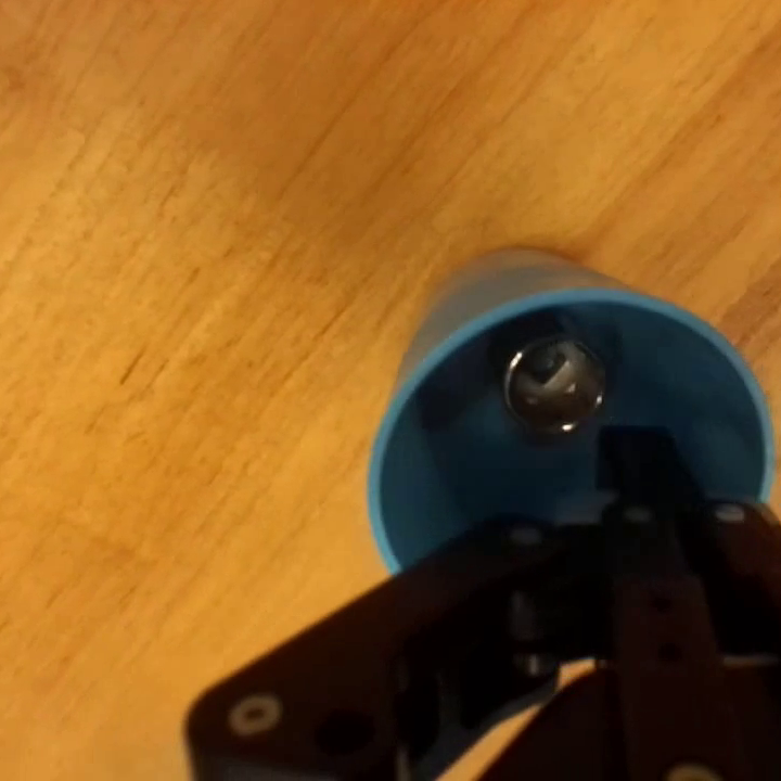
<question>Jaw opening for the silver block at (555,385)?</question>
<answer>The width across the silver block at (555,385) works out to 2.7 centimetres.</answer>
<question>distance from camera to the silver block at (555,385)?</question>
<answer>Measured from the camera, the silver block at (555,385) is 21.3 centimetres away.</answer>
